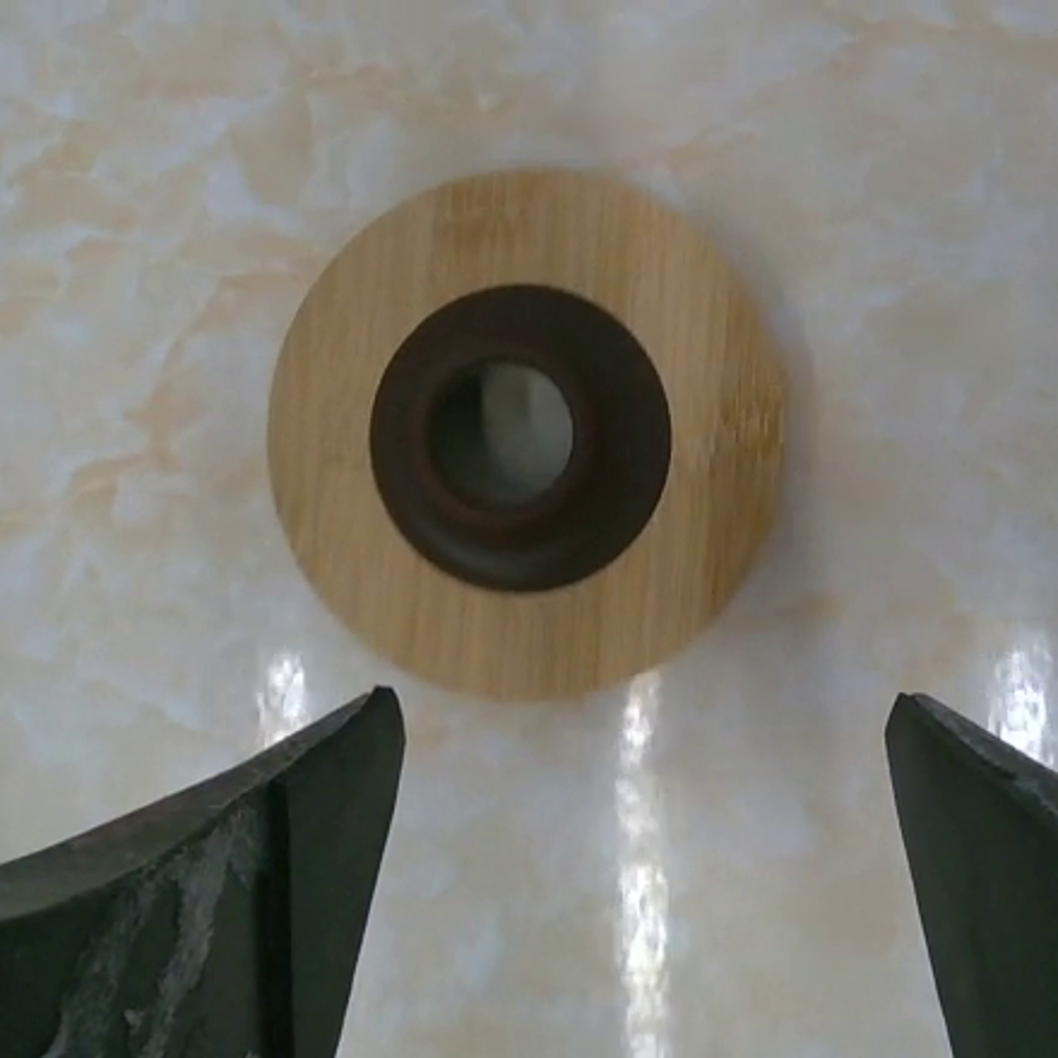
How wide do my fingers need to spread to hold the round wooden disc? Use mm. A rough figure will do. 119 mm.
